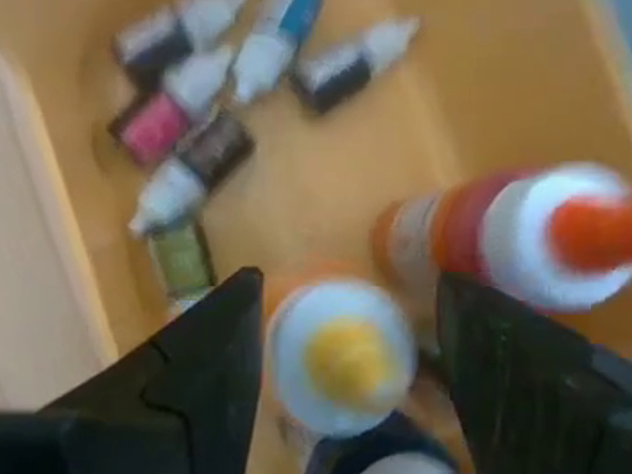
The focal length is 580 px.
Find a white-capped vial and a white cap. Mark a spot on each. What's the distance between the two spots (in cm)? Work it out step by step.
White-capped vial: pixel (292, 4), depth ≈ 19.7 cm
White cap: pixel (387, 38), depth ≈ 20.2 cm
Offset in the image plane ≈ 3.4 cm
Depth offset = 20.2 − 19.7 = 0.5 cm
Total distance = √(offset in the image plane² + depth offset²) = √(3.4² + 0.5²) = 3.4 cm
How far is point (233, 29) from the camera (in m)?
0.203
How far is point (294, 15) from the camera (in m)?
0.197
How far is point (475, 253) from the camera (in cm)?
12.6
